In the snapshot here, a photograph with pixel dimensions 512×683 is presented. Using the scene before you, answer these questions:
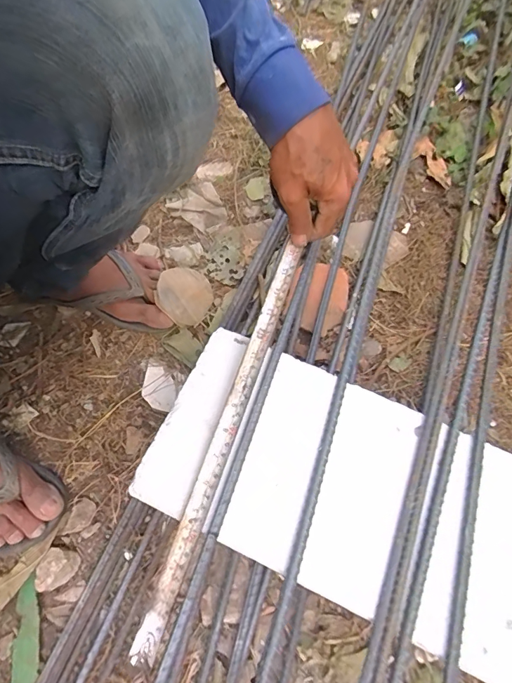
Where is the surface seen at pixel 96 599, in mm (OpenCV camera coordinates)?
(-174, 280, 443)

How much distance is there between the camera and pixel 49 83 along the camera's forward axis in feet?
0.62

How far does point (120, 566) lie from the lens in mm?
461

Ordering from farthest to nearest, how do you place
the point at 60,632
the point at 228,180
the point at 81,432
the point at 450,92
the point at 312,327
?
1. the point at 450,92
2. the point at 228,180
3. the point at 312,327
4. the point at 81,432
5. the point at 60,632

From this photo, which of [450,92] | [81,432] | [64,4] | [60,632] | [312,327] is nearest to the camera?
[64,4]

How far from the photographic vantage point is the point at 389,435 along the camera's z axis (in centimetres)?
42.9

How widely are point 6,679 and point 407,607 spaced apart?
0.41 m

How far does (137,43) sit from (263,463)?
0.36 metres

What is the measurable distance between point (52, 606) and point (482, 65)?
108.0cm

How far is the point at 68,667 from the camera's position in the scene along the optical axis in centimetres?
42.1

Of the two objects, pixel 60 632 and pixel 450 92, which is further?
pixel 450 92

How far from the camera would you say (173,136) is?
9.36 inches

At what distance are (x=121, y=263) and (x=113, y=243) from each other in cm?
15.7

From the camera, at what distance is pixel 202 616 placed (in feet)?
1.45

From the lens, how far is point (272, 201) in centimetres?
67.9

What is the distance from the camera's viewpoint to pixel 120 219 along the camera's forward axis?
325 millimetres

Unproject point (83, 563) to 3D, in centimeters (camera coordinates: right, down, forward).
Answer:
(-19.8, 25.3, 46.3)

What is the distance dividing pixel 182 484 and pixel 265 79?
1.232 ft

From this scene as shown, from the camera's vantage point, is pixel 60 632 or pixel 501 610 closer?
pixel 501 610

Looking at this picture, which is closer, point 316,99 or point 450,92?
point 316,99

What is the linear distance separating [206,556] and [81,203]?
307 millimetres

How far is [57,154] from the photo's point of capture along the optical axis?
21.6cm

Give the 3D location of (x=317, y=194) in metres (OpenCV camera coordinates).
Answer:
(0.059, -0.145, 0.397)
